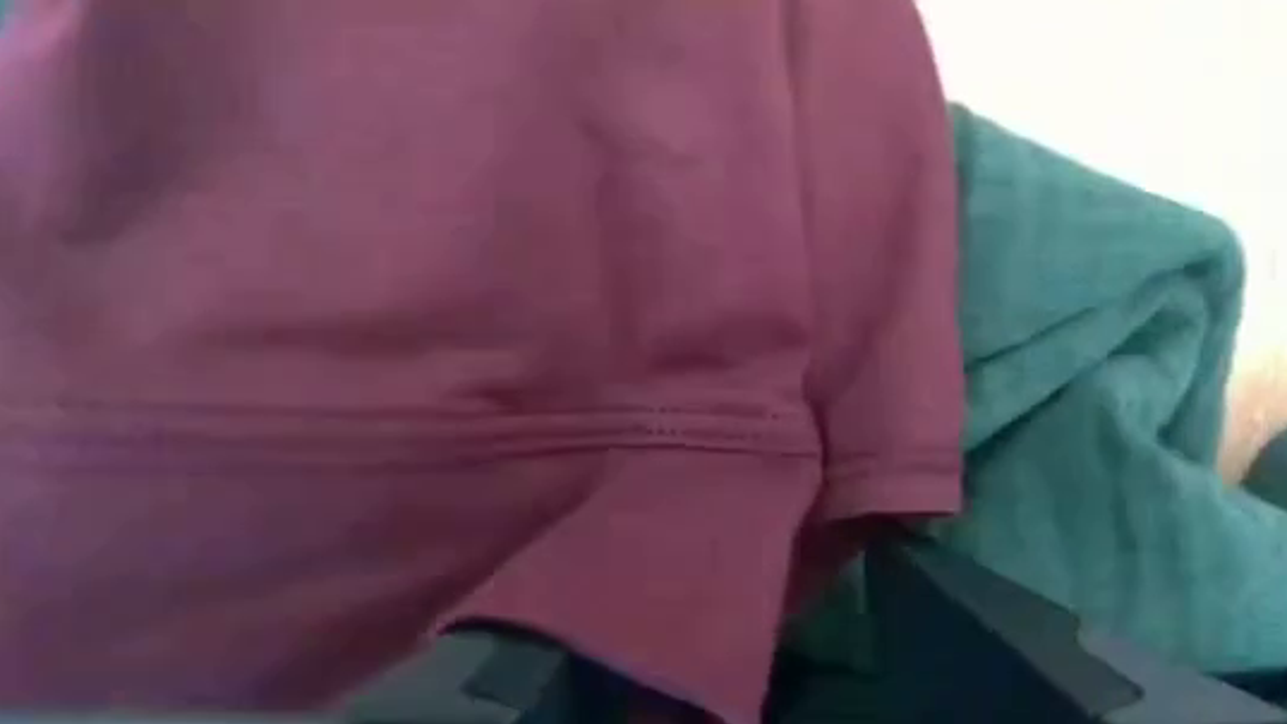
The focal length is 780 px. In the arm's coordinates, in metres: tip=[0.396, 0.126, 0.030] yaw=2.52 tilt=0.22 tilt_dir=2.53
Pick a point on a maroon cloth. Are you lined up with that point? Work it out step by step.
Maroon cloth: at (399, 312)
Spot straight below the gripper: (760, 564)
Error right in the picture ≈ -0.045 m
Error up in the picture ≈ 0.037 m
Picture right, in the arm's axes = (cos(yaw), sin(yaw)) = (cos(2.52), sin(2.52)) = (-0.813, 0.582)
Picture up, in the arm's axes = (-sin(yaw), cos(yaw)) = (-0.582, -0.813)
Move = error right × picture right + error up × picture up = -0.045 × (-0.813, 0.582) + 0.037 × (-0.582, -0.813) = (0.015, -0.056) m
Target = tip + move = (0.396, 0.126) + (0.015, -0.056) = (0.411, 0.070) m
Length of the move = √(0.015² + (-0.056)²) = 0.058 m
Lined up (within 0.02 m)? 0.058 ≥ 0.02, so no
